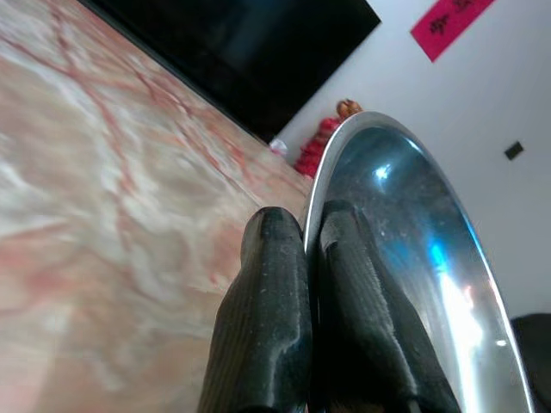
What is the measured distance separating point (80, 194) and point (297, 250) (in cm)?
26.7

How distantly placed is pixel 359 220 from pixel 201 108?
0.690 metres

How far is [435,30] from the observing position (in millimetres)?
1242

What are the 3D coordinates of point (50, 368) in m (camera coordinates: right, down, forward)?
(-0.116, 0.083, 0.177)

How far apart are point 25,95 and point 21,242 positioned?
0.604 ft

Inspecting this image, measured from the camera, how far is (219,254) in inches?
14.49

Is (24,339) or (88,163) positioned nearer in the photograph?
(24,339)

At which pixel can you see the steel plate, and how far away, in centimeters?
(413,250), 20.2 centimeters

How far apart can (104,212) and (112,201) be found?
0.78 inches

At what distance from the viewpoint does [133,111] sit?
46.8 centimetres

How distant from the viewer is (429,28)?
4.063ft

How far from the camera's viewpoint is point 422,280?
0.665 ft

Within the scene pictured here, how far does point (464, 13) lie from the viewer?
1.224m

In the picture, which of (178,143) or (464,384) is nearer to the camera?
(464,384)

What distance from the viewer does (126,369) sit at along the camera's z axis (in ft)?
0.672

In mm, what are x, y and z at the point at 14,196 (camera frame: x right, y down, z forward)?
(-179, -6, 236)

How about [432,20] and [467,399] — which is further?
[432,20]

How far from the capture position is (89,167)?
1.038 feet
